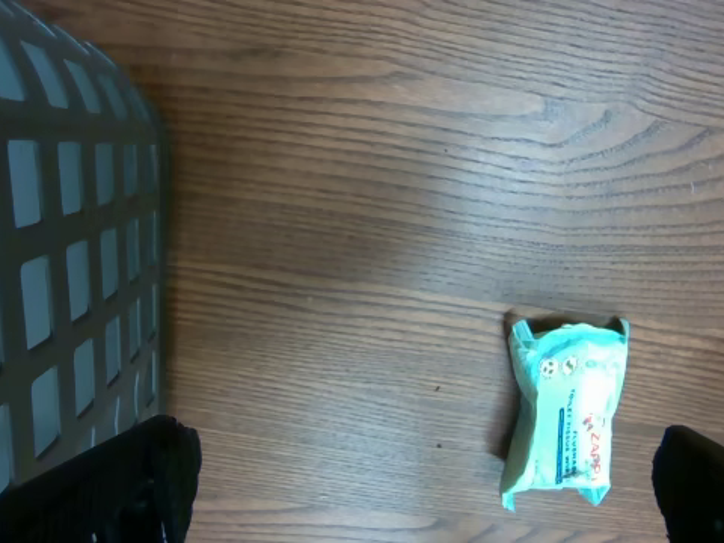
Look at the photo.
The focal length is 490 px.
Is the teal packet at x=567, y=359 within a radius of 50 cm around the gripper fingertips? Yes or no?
yes
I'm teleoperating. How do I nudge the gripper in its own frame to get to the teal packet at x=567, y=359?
8.6 cm right, then 9.9 cm down, then 16.4 cm forward
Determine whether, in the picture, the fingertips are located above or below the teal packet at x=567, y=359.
below
